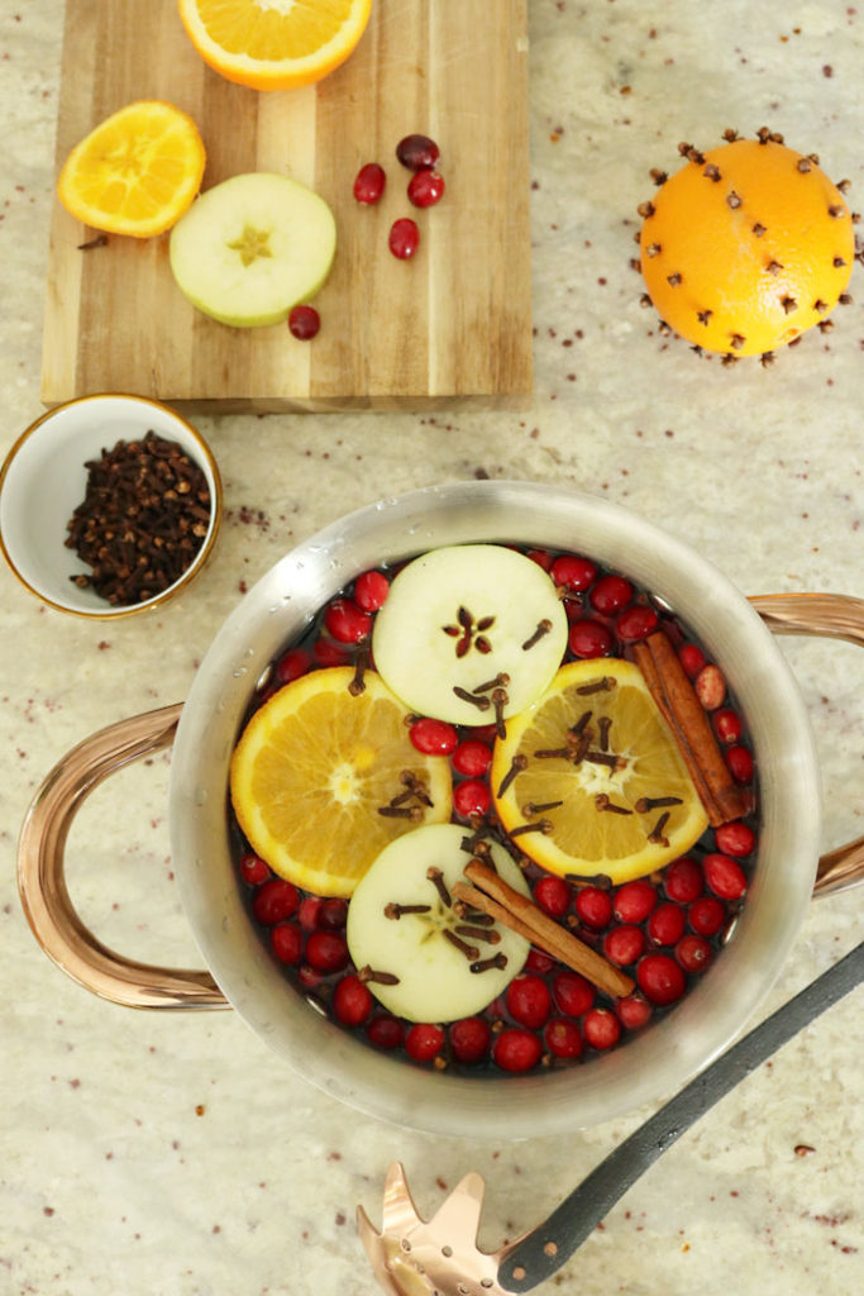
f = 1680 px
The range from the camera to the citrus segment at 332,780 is 22.2 inches.
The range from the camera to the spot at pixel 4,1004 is 25.0 inches.
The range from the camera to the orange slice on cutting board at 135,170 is 24.4 inches.
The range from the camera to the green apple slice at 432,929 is 21.9 inches.
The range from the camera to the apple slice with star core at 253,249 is 24.2 inches.
